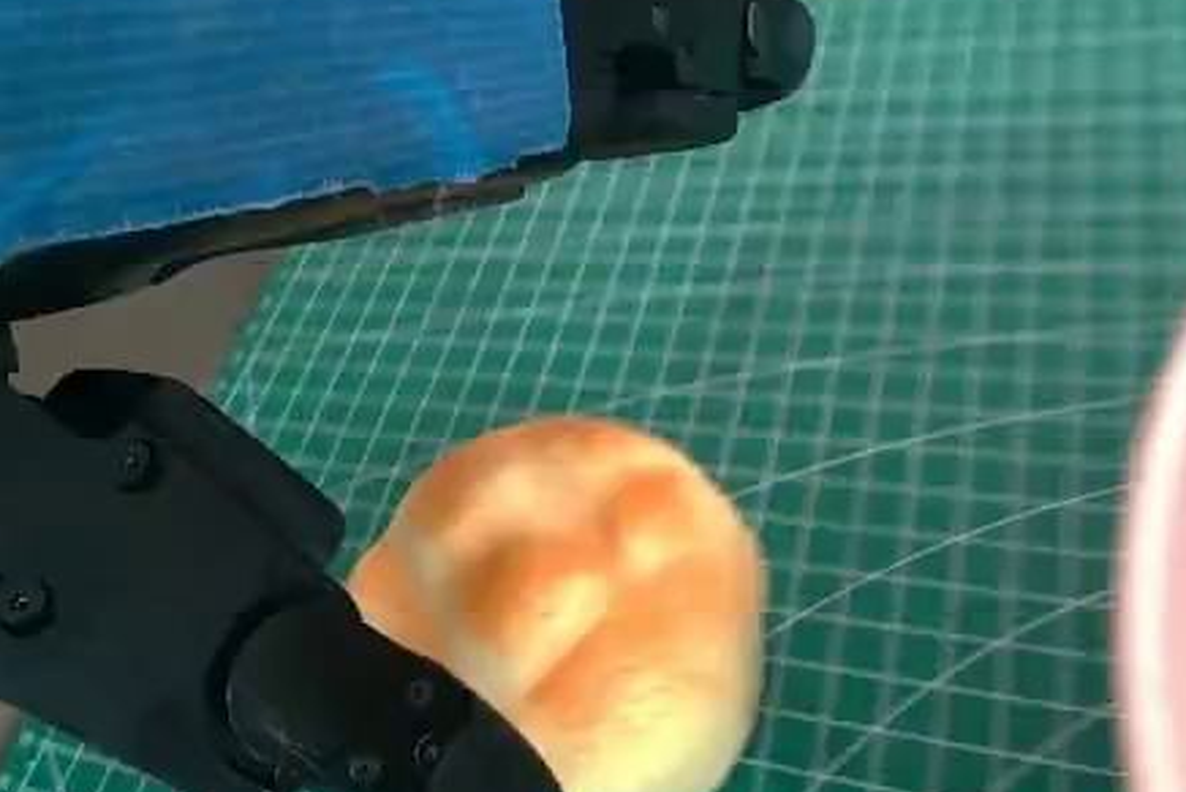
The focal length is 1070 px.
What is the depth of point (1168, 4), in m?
0.279
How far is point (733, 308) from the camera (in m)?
0.259
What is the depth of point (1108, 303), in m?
0.230
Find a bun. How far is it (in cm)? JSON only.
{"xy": [580, 616], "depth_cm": 16.9}
